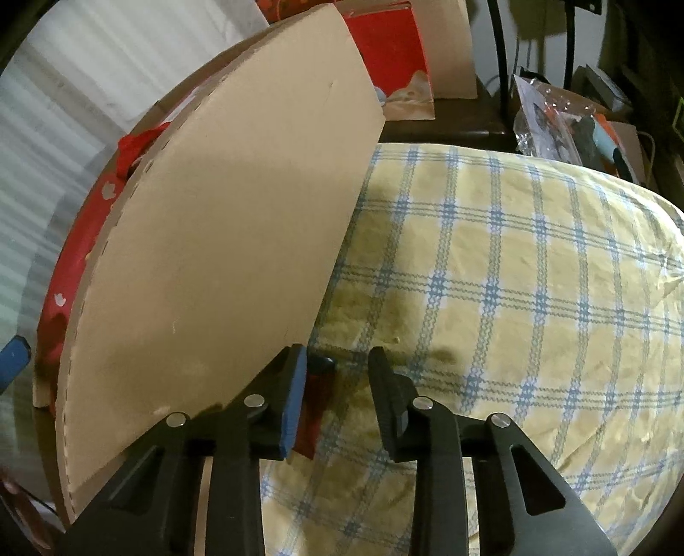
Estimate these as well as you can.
Measured in 3D, the distance from the surface at (267,177) to the surface at (308,102) is 4.5 cm.
Measured in 3D, the distance from the surface at (417,385) to the surface at (249,284) is 8.7 cm.
Measured in 3D, the distance from the surface at (520,356) to the surface at (305,322) is 10.9 cm.
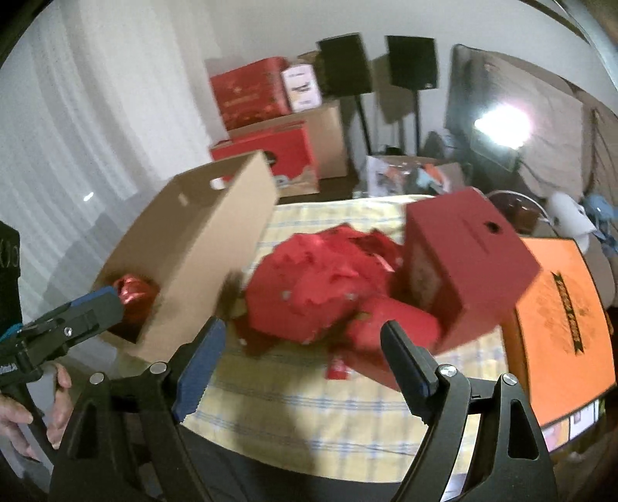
Measured in 3D, the distance from the surface at (141,87) to the surface at (320,98) is 53.6 cm.
Measured in 3D, the distance from the surface at (216,148) to the surface at (447,215) is 71.5 cm.
Measured in 3D, the distance from the surface at (496,270) to the surface at (306,78) is 74.0 cm.
